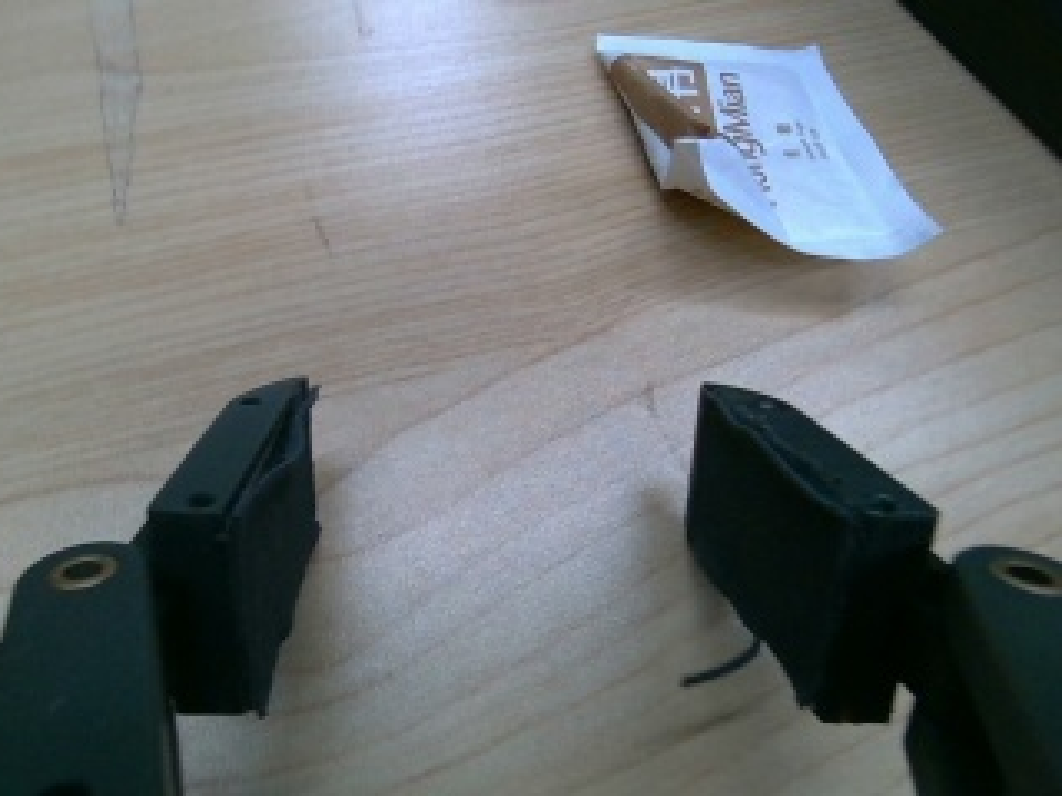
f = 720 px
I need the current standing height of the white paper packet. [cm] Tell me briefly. It stands 1.7 centimeters high.
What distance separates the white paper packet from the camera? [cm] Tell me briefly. Around 14.6 centimeters.
